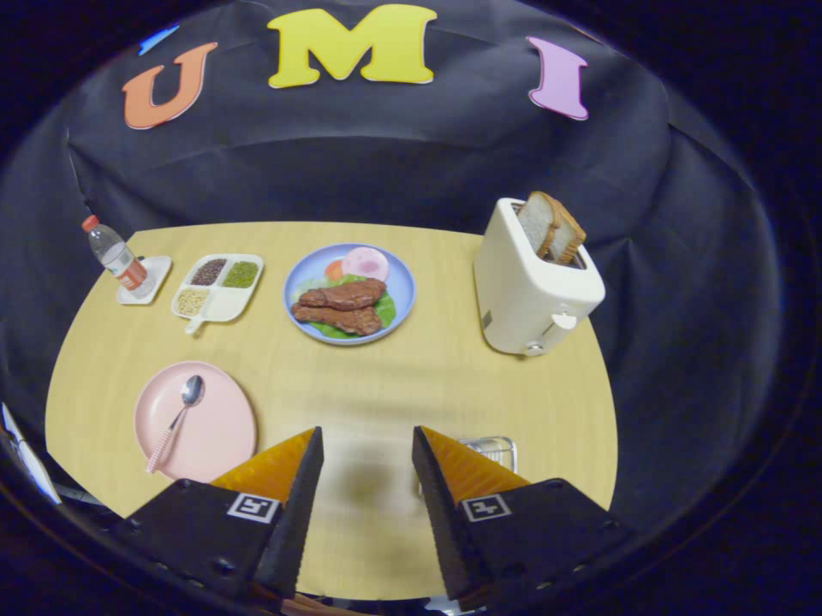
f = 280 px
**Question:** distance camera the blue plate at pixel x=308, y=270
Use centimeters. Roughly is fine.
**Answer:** 46 centimeters.

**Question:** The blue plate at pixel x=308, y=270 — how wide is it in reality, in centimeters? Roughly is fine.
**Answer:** 21 centimeters.

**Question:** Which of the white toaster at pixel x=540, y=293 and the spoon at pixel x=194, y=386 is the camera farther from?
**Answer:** The spoon.

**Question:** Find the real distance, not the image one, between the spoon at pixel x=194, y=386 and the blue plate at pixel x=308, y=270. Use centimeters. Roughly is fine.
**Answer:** 29 centimeters.

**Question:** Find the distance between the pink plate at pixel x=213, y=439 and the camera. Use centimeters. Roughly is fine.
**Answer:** 29 centimeters.

